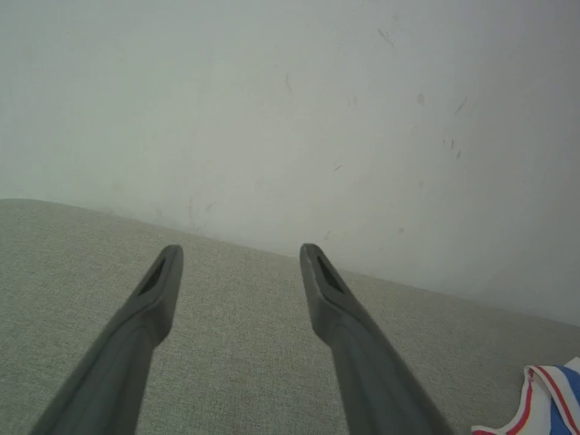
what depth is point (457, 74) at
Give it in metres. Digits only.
0.460
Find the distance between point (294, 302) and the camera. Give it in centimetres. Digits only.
33.6
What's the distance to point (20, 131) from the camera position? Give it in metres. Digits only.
0.459
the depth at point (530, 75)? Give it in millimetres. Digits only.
467
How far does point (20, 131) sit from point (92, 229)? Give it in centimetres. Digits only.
29.4
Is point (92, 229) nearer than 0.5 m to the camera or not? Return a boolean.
True
